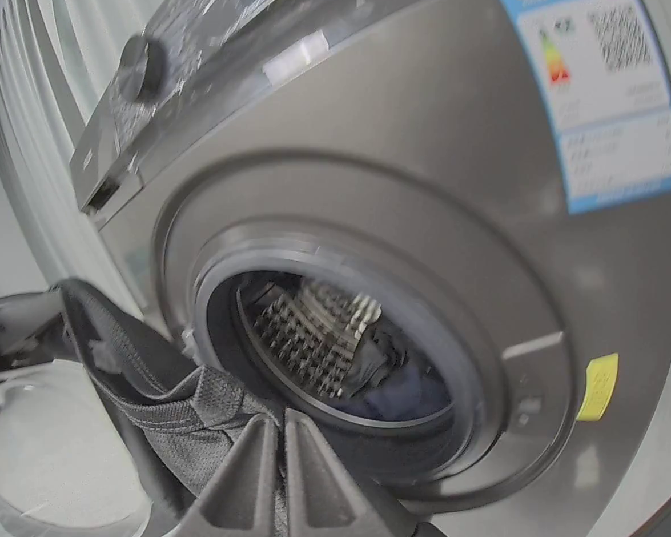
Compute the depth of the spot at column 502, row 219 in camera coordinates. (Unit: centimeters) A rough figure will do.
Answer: roughly 14 cm
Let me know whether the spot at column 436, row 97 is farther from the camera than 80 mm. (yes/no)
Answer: yes
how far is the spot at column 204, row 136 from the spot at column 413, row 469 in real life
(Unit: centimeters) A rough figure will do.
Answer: roughly 38 cm
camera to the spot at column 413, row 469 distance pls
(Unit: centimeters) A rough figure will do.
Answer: roughly 29 cm
